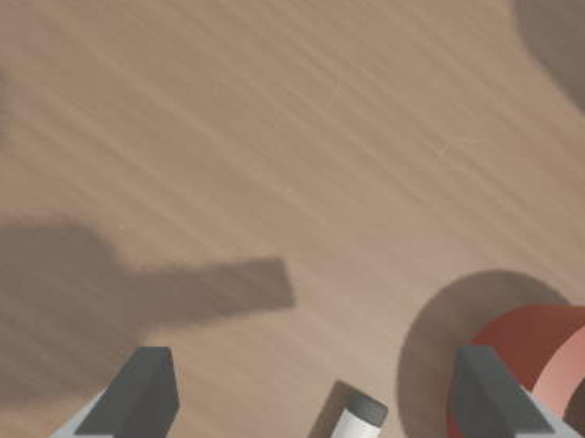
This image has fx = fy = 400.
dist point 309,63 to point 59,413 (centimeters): 17.7
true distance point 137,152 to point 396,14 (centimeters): 13.4
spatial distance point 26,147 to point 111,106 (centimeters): 3.5
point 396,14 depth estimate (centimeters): 20.3
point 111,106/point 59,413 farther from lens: point 111,106
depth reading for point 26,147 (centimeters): 16.6
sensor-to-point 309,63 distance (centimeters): 19.1
